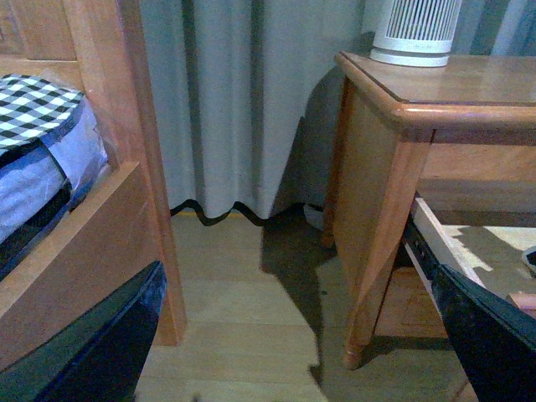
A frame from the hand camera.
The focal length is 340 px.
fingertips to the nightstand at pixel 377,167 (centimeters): 37.2
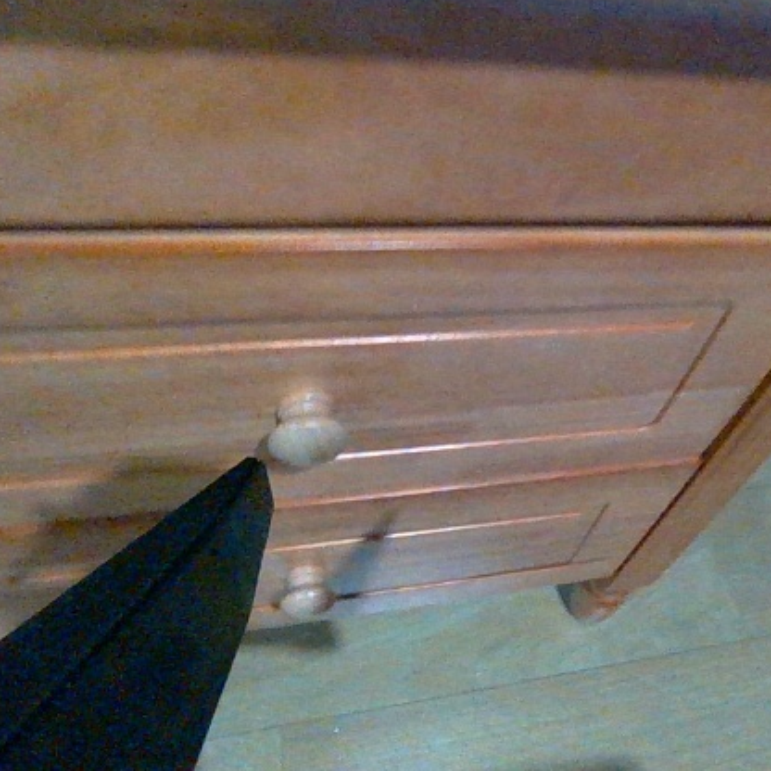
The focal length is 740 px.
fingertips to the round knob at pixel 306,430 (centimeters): 13.0
